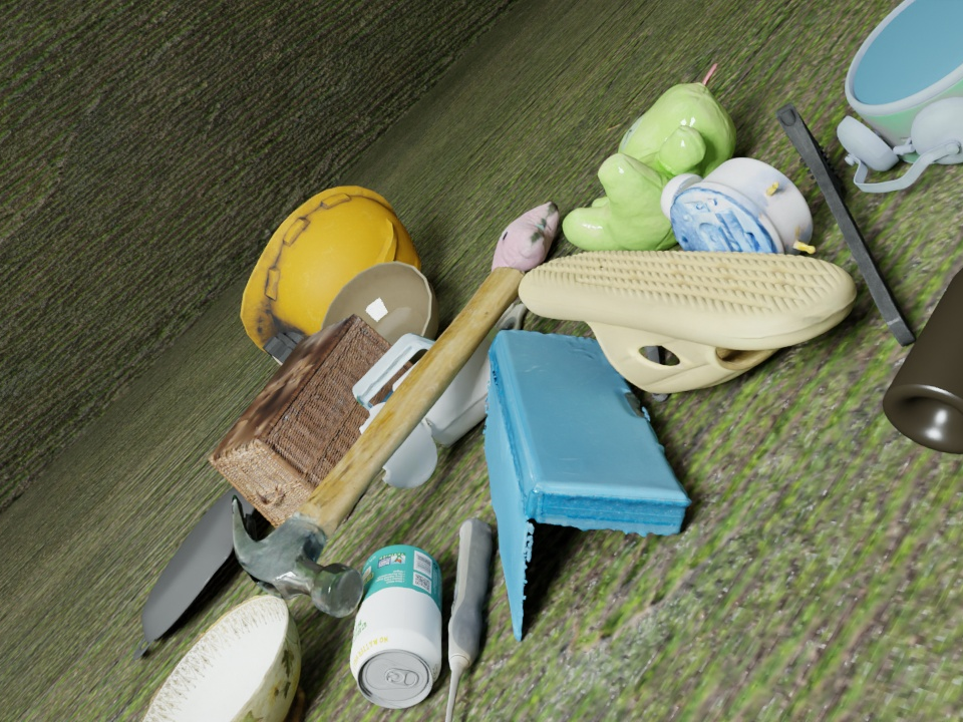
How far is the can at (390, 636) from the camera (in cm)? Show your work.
Opposite edges: (396, 545), (395, 708)
Real size parallel to the image plane ≈ 10.4 cm
Size in pixels = √((396 - 395)² + (708 - 545)²) = 163 px
Focal length ≈ 920 px
Depth = focal length × real size / size in pixels = 920 × 10.4 / 163 = 58.7 cm
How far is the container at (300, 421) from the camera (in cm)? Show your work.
Opposite edges: (378, 332), (243, 497)
Real size parallel to the image plane ≈ 21.0 cm
Size in pixels = √((378 - 243)² + (497 - 332)²) = 213 px
Depth = focal length × real size / size in pixels = 920 × 21.0 / 213 = 90.7 cm
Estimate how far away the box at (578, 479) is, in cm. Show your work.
Opposite edges: (590, 339), (518, 639)
Real size parallel to the image plane ≈ 20.5 cm
Size in pixels = √((590 - 518)² + (639 - 339)²) = 309 px
Depth = focal length × real size / size in pixels = 920 × 20.5 / 309 = 61.0 cm
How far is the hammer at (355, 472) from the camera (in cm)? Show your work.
Opposite edges: (502, 267), (324, 614)
Real size parallel to the image plane ≈ 28.9 cm
Size in pixels = √((502 - 324)² + (614 - 267)²) = 390 px
Depth = focal length × real size / size in pixels = 920 × 28.9 / 390 = 68.2 cm
